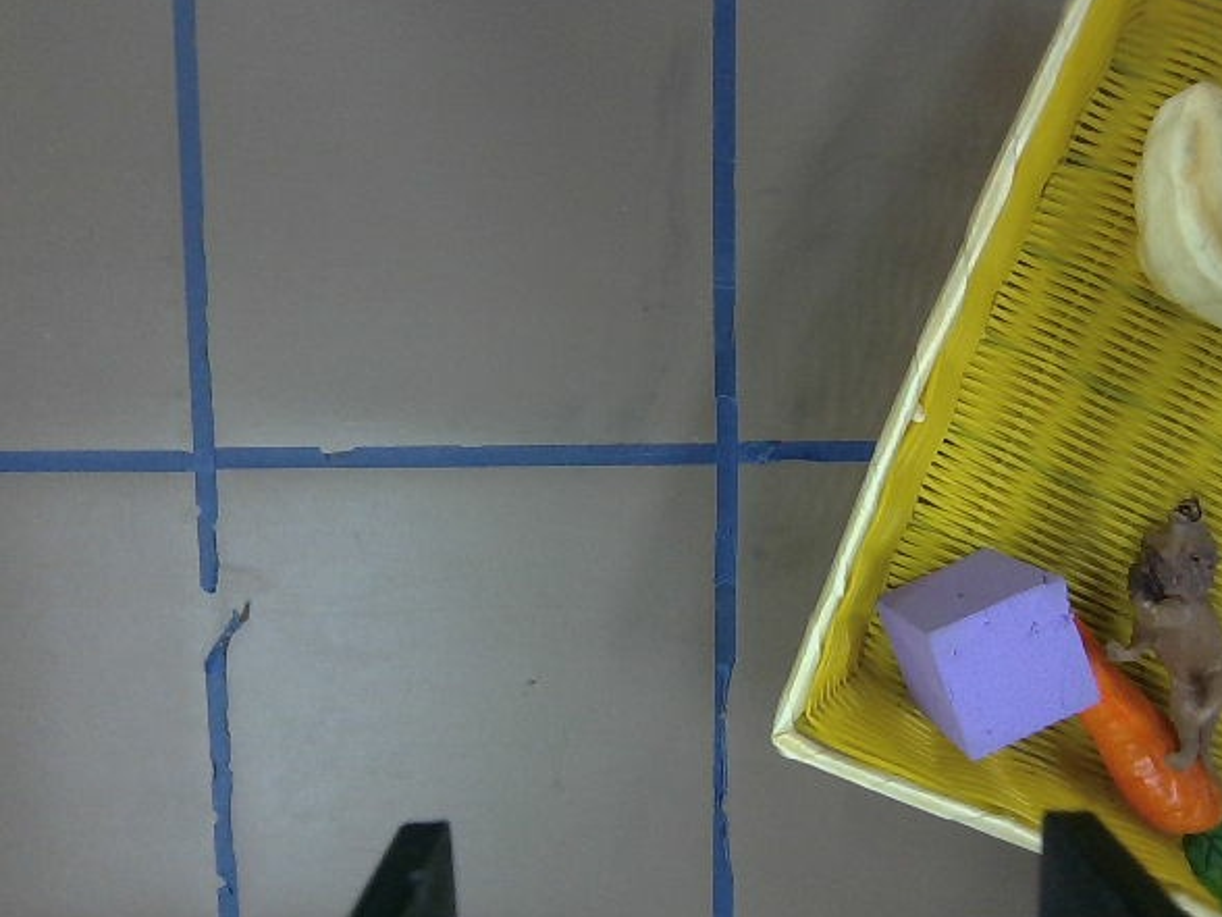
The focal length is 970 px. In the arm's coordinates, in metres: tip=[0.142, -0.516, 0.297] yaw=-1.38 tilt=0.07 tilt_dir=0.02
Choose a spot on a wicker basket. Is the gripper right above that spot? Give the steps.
Wicker basket: pixel (1069, 404)
Going straight down, the gripper lands at: (693, 588)
Error right in the picture ≈ 0.174 m
Error up in the picture ≈ 0.083 m
Picture right, in the arm's axes = (cos(yaw), sin(yaw)) = (cos(-1.38), sin(-1.38)) = (0.190, -0.982)
Picture up, in the arm's axes = (-sin(yaw), cos(yaw)) = (0.982, 0.190)
Move = error right * picture right + error up * picture up = 0.174 * (0.190, -0.982) + 0.083 * (0.982, 0.190) = (0.115, -0.155) m
Goal = tip + move = (0.142, -0.516) + (0.115, -0.155) = (0.257, -0.671) m
Distance to move = sqrt(0.115^2 + (-0.155)^2) = 0.193 m
Lined up (within 0.02 m)? 0.193 >= 0.02, so no
